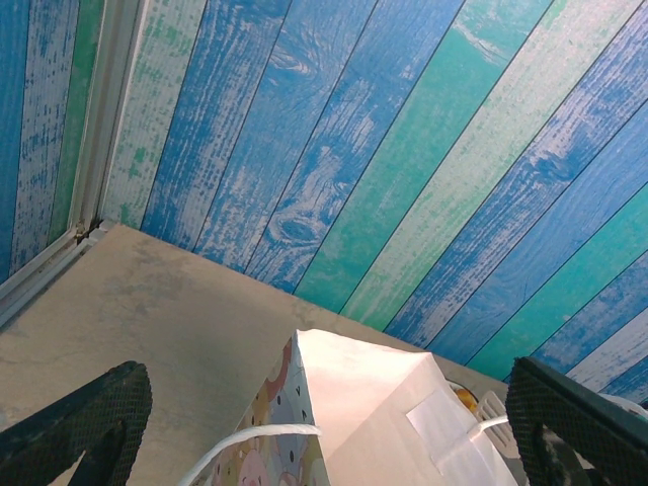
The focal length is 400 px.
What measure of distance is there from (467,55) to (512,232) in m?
0.287

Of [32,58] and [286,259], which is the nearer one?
[32,58]

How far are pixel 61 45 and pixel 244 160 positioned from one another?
0.839 ft

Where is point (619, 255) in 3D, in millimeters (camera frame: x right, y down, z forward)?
(487, 20, 649)

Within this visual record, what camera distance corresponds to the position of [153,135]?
581mm

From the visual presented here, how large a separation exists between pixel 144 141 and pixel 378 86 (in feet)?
1.152

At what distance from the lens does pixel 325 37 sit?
0.507m

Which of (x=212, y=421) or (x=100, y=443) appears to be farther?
(x=212, y=421)

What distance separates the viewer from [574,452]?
0.073 metres

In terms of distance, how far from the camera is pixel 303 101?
55.0cm

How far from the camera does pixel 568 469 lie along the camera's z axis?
7.9cm

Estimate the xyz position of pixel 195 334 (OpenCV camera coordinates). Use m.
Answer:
(-0.179, 0.125, 0.543)

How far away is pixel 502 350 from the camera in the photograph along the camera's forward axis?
2.524 ft

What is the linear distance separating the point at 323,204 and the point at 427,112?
20.5 cm

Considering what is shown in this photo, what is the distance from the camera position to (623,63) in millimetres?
506

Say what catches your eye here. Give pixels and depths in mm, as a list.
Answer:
- bag [395, 405]: 320 mm

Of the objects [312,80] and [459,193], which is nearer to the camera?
[312,80]

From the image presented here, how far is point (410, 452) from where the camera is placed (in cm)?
30.6
